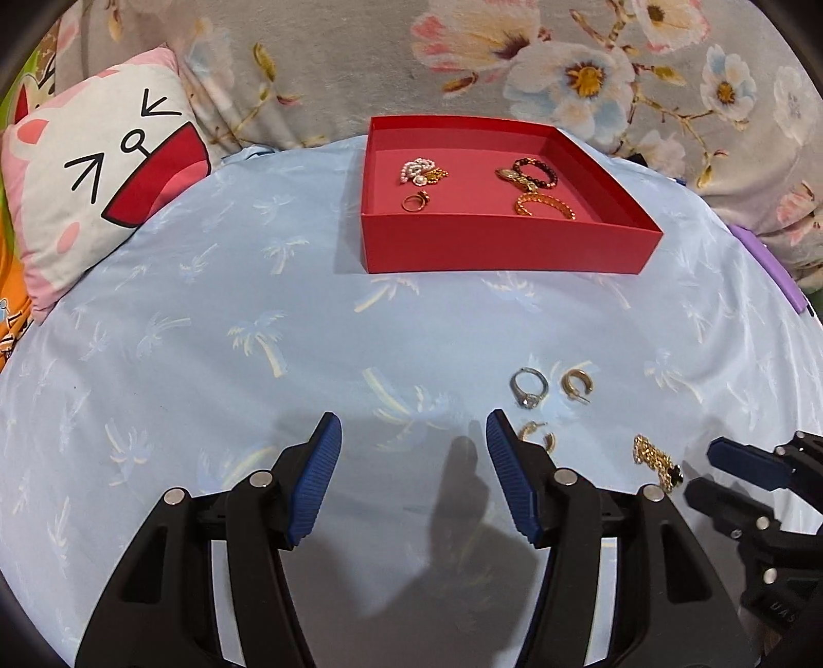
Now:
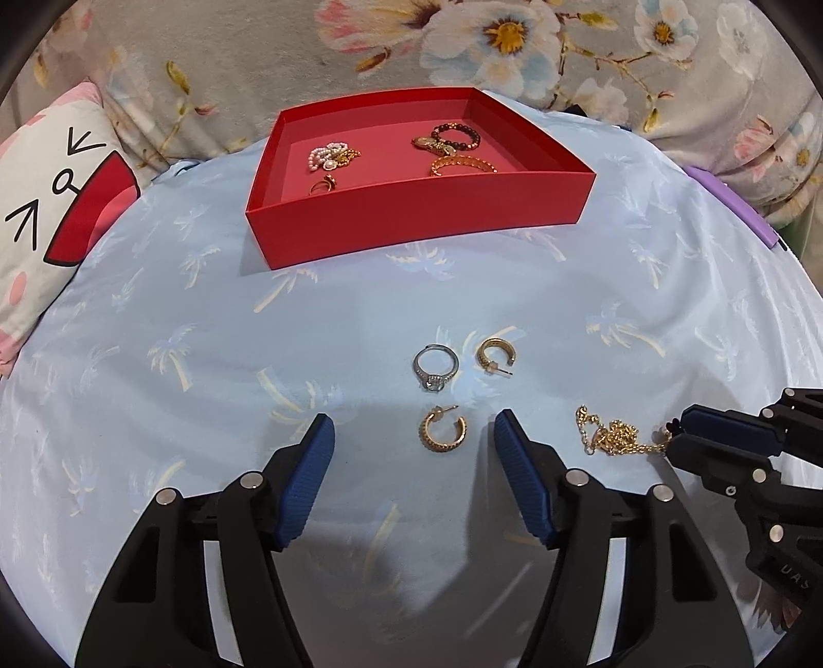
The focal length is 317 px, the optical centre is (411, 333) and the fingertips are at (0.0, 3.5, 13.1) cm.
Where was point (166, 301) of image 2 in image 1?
[248, 283]
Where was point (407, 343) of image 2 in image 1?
[504, 363]
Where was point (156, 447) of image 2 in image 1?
[236, 431]
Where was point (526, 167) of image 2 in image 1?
[600, 216]
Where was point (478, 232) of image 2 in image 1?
[558, 271]
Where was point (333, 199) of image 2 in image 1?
[436, 219]
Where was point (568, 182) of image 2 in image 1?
[638, 237]
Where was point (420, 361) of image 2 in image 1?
[517, 381]
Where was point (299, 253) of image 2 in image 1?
[399, 262]
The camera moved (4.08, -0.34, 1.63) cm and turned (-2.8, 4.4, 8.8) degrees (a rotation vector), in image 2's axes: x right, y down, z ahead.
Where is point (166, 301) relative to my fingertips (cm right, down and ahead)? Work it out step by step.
Same point in image 1: (248, 283)
Lens distortion: too large to triangulate
Depth ≈ 18.1 cm
Right of the camera ≈ -18.1 cm
Down from the camera ≈ -2.4 cm
From the fingertips = (right, down, depth) - fingertips = (-18.1, -2.4, 18.1) - (0.0, 3.5, 13.1) = (-18.1, -5.9, 5.0) cm
Would closing now pinch that exact spot? no
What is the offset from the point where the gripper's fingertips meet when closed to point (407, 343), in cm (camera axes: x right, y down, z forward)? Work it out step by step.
Same point in image 1: (504, 363)
Lens distortion: small
Without the rotation = (504, 363) rotated by (2.8, -4.4, -8.8) degrees = (480, 335)
Parallax in x = 480 - 407 = 73 px
Pixels from centre = 480 - 411 = 69 px
Depth = (focal length * move right - pixels from centre * move ahead) / parallax = (317 * 4.08 - 69 * 1.63) / 73 = (1293.36 - 112.47) / 73 = 1180.89 / 73 = 16.2 cm
Right of the camera = (x - centre x) * depth / focal length = (407 - 411) * 16.2 / 317 = -0.2 cm
Down from the camera = (y - centre y) * depth / focal length = (343 - 333) * 16.2 / 317 = 0.5 cm
From the fingertips = (right, down, depth) - fingertips = (-0.2, 0.5, 16.2) - (0.0, 3.5, 13.1) = (-0.2, -3.0, 3.1) cm
Would closing now pinch that exact spot? no
